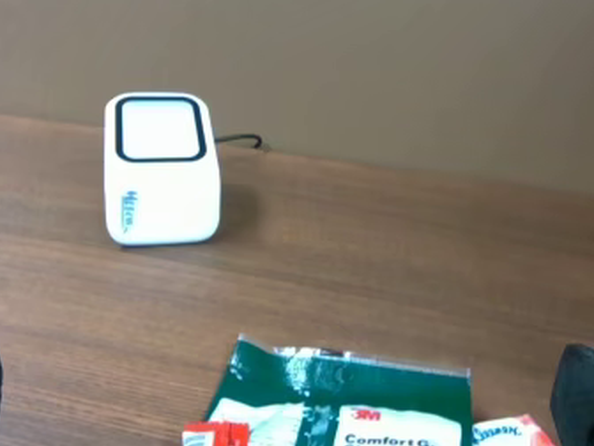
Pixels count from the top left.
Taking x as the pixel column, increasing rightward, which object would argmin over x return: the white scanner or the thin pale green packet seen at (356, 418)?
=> The white scanner
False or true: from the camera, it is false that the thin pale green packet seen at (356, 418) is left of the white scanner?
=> True
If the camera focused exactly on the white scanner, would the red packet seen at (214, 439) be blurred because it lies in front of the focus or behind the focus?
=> In front of the focus
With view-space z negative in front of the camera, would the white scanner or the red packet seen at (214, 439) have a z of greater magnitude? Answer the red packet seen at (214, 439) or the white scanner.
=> The white scanner
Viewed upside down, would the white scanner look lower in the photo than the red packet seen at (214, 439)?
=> Yes
